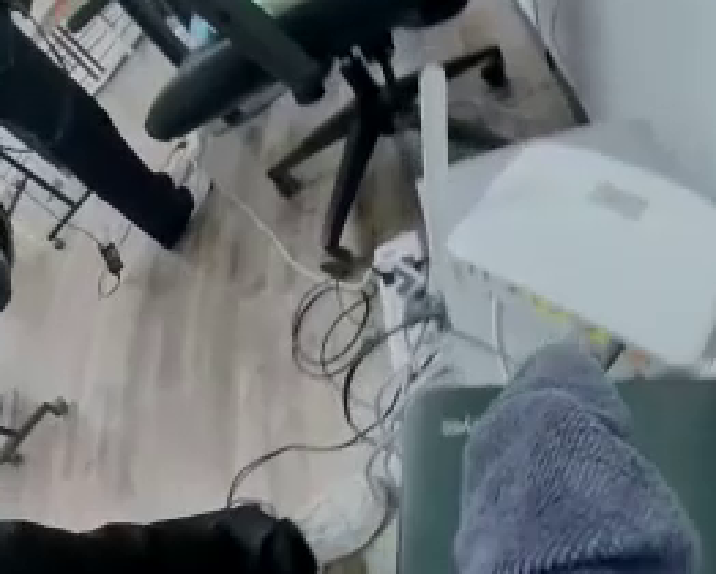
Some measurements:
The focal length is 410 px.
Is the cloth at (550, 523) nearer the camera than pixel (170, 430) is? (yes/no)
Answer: yes
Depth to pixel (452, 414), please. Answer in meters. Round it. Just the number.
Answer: 0.21
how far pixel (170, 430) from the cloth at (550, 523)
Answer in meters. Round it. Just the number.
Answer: 1.17
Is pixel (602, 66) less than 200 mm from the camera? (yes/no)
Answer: no
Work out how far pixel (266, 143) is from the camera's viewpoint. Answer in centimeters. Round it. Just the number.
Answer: 156
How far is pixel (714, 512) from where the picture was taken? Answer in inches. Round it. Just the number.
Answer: 5
